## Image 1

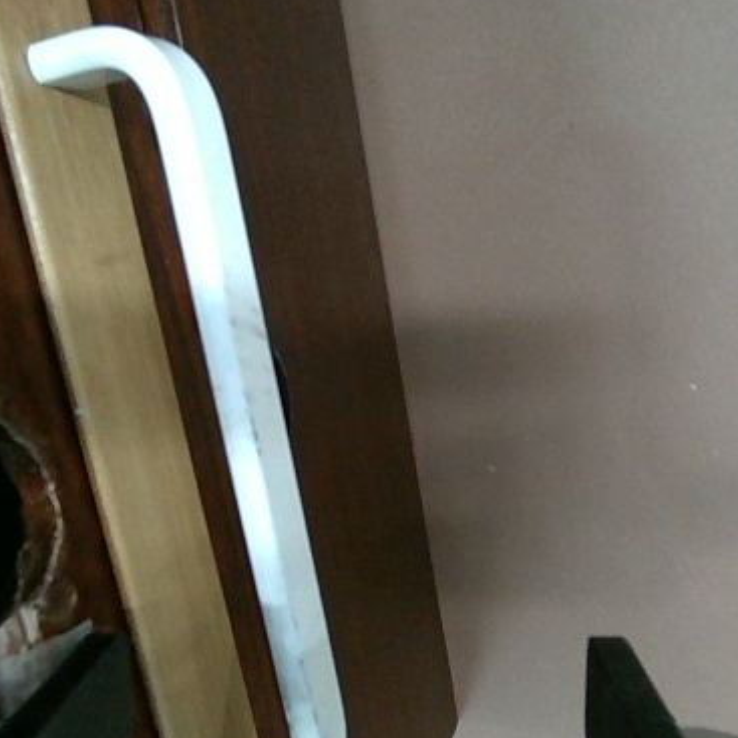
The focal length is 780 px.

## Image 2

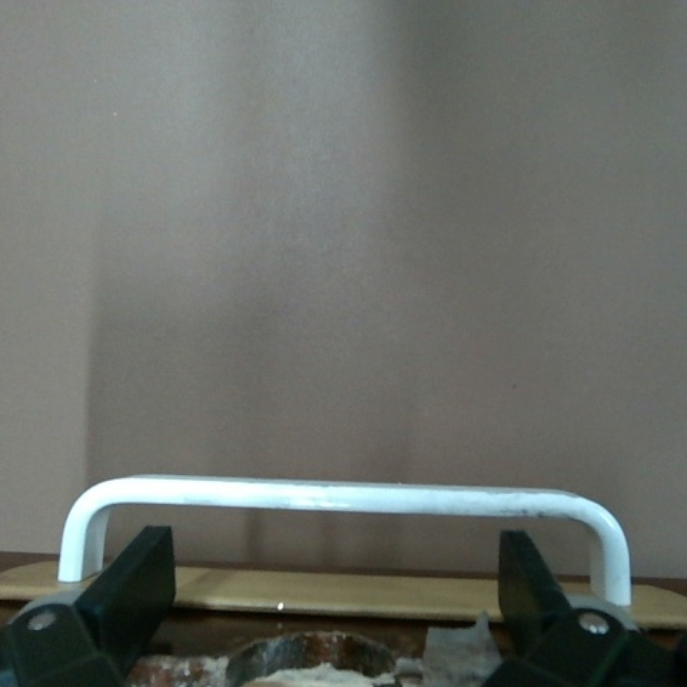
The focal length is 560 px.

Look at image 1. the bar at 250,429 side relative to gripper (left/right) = Left
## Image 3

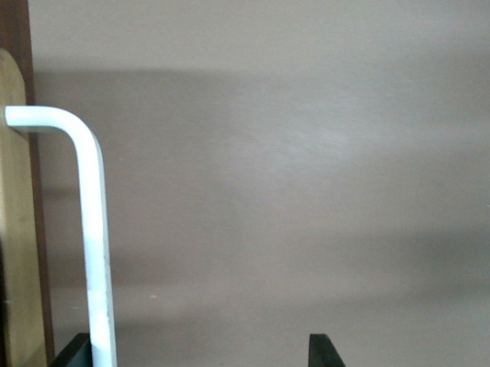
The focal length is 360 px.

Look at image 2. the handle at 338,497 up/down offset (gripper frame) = 0.017 meters up
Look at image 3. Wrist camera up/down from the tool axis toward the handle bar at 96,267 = Up
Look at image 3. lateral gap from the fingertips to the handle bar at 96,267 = 0.038 meters to the left
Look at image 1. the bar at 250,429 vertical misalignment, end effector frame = 0.055 meters up
